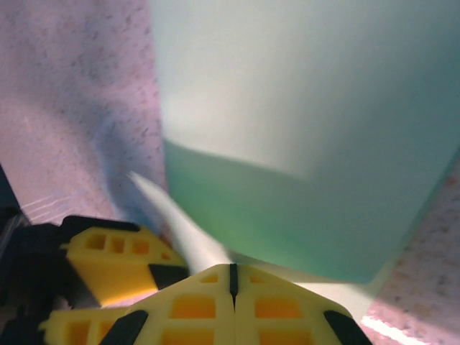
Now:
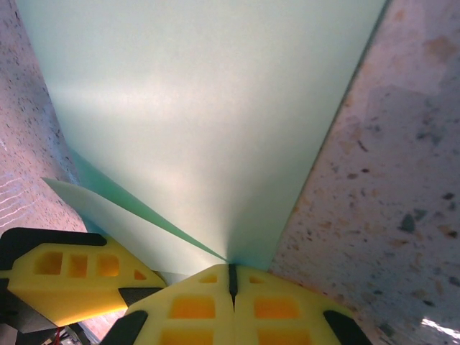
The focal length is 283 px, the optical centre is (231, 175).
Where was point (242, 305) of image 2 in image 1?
on the gripper
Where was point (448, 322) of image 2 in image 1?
out of view
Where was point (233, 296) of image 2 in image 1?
on the gripper
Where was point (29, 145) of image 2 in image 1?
[106, 149]
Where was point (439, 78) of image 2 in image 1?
out of view
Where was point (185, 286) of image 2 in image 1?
on the gripper
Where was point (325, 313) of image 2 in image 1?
on the gripper
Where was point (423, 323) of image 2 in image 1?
out of view
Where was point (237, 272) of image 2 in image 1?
on the gripper
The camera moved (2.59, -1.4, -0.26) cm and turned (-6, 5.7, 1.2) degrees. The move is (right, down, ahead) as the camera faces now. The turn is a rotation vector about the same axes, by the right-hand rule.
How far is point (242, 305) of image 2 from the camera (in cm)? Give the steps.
Same point in image 1: it moves with the camera, so can't triangulate
Estimated depth ≈ 6.5 cm
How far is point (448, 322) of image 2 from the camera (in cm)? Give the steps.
Same point in image 1: out of view, so can't triangulate
Estimated depth ≈ 5.6 cm
